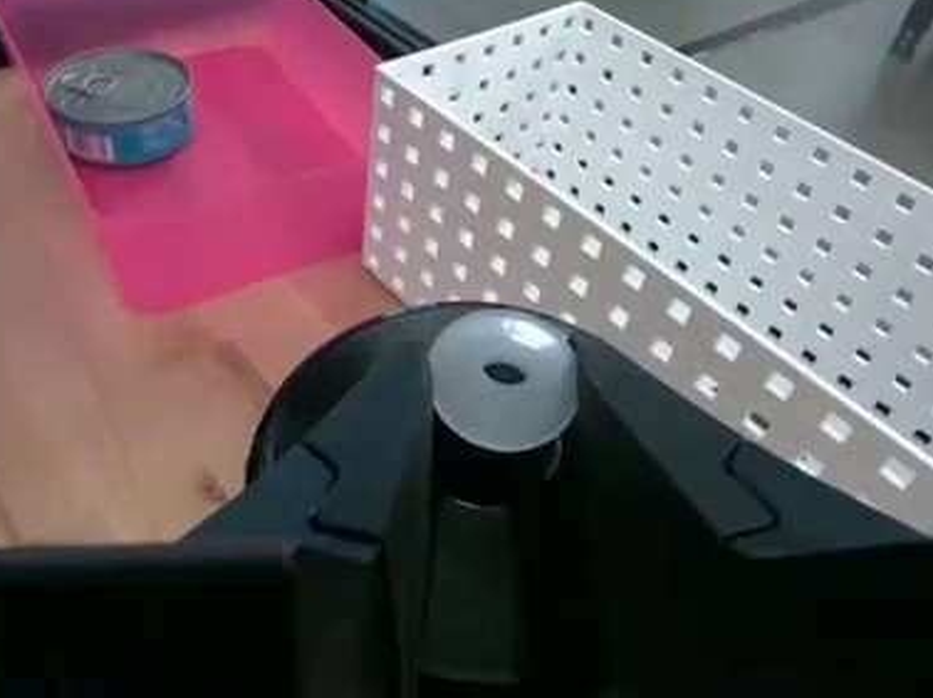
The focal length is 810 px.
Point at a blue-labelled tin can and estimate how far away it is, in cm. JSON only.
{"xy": [120, 92], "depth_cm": 47.8}
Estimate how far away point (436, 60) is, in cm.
37.7
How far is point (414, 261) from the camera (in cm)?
39.3
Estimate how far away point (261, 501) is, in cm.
6.4
